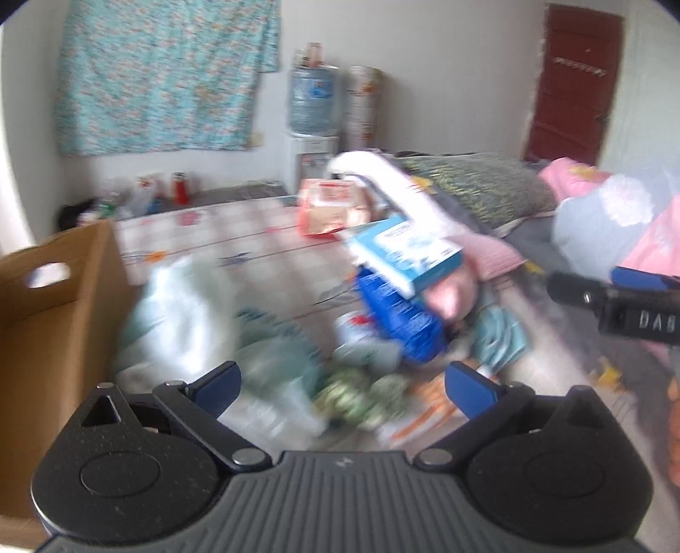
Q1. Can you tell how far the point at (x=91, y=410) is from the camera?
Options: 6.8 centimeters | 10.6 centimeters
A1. 6.8 centimeters

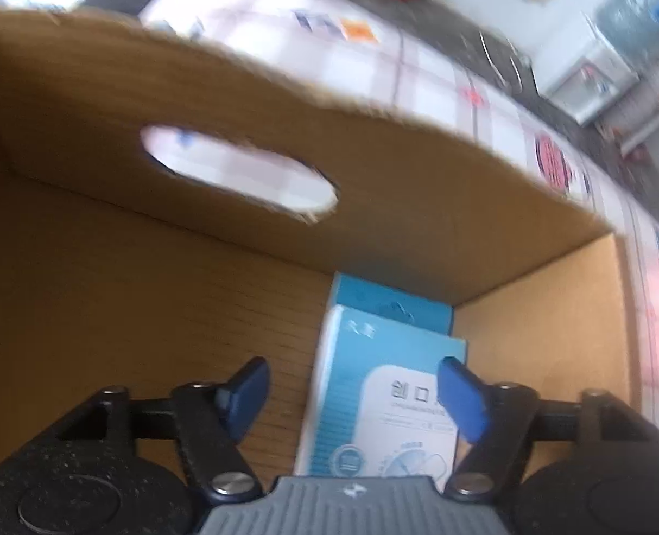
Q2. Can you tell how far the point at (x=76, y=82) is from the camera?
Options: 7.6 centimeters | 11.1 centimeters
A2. 11.1 centimeters

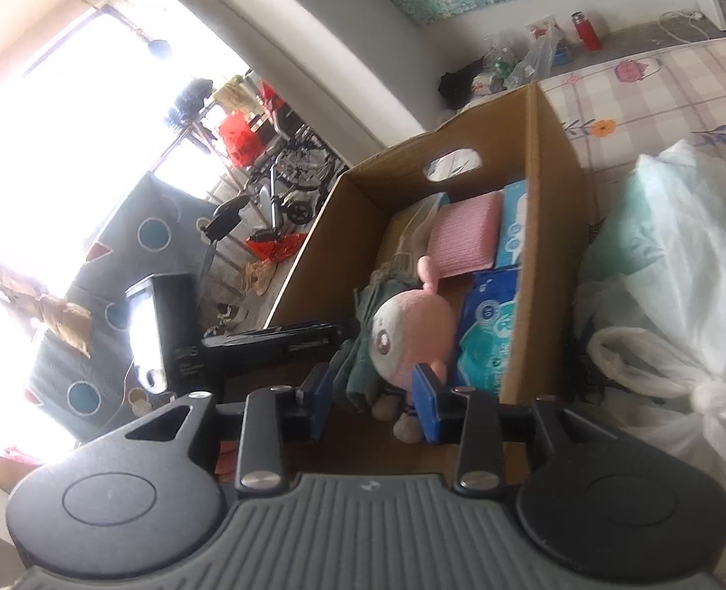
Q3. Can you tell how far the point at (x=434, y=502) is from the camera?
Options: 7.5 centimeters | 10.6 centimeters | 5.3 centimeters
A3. 5.3 centimeters

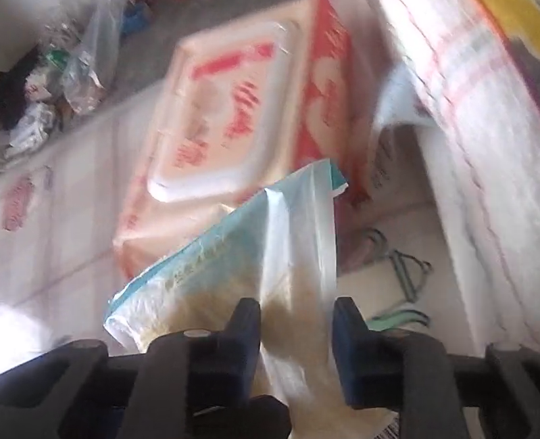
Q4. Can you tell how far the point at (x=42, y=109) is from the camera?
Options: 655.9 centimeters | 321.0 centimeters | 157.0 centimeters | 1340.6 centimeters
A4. 157.0 centimeters

